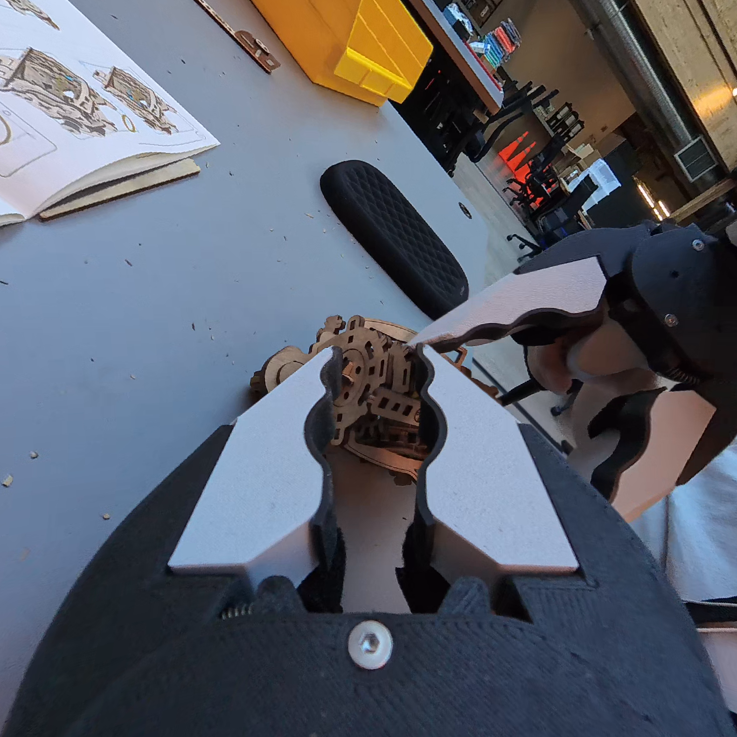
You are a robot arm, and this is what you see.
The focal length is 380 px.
distance camera the spot at (708, 264) around 171 mm
Guess how far the spot at (27, 235) is from the lens. around 152 mm
camera to the spot at (84, 261) distance pls around 162 mm
How far away does the spot at (574, 461) sit from the point where this was shot? around 202 mm
Give the 3D distance separating the spot at (531, 386) and the spot at (27, 235). around 898 mm
